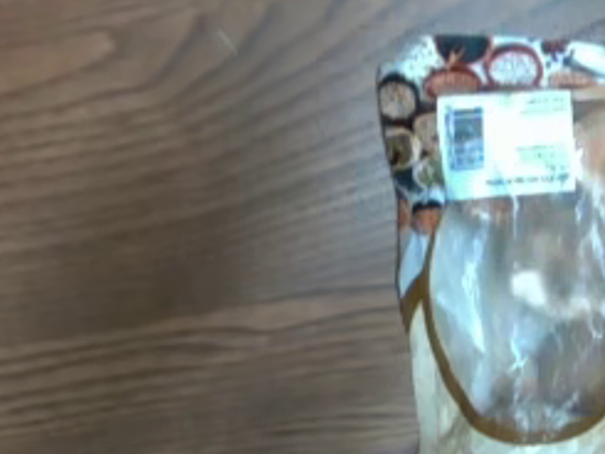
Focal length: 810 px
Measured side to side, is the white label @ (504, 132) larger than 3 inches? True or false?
false
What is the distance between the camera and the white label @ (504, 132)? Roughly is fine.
about 12 inches
